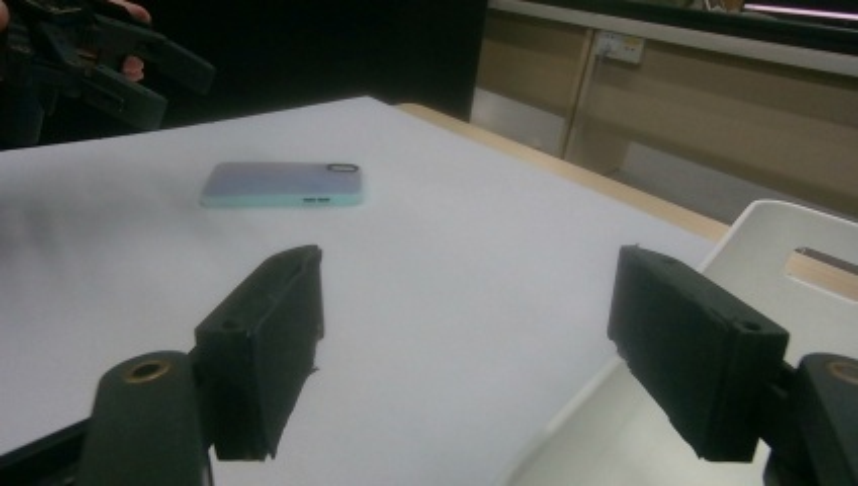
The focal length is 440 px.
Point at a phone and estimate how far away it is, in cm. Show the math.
Location: (282, 185)
Endpoints: (205, 185), (361, 185)
Size in the image = 361 - 205 = 156 px
Physical size ≈ 14.5 cm
Depth = focal length * physical size / size in the image = 440 * 14.5 / 156 = 40.9 cm
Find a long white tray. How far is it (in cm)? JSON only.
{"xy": [800, 237], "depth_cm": 25.3}
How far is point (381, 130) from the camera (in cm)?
58.2
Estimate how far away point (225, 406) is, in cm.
6.9
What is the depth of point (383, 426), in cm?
22.3
